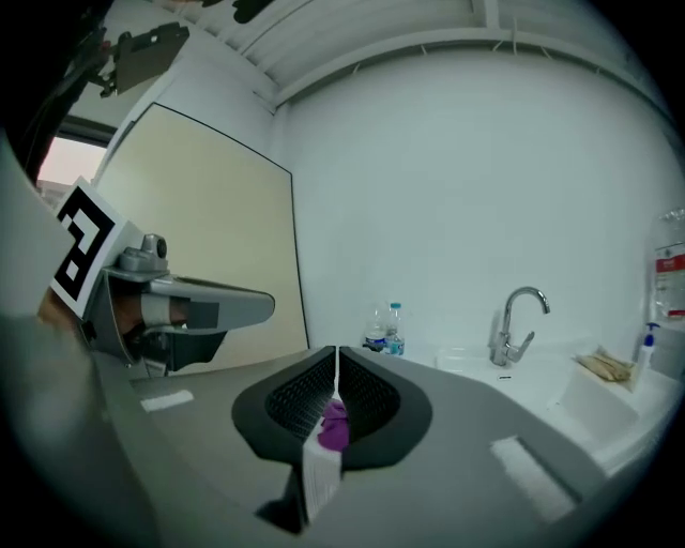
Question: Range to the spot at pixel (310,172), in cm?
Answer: About 92.0cm.

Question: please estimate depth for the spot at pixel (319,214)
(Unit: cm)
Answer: That's 84.9cm.

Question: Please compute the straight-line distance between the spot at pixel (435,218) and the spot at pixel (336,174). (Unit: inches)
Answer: roughly 22.5in

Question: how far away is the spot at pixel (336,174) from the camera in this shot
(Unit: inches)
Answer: 32.3in from the camera.

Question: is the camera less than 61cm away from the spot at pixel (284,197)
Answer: No.

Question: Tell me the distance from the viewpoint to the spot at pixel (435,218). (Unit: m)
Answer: Somewhere near 0.570m.

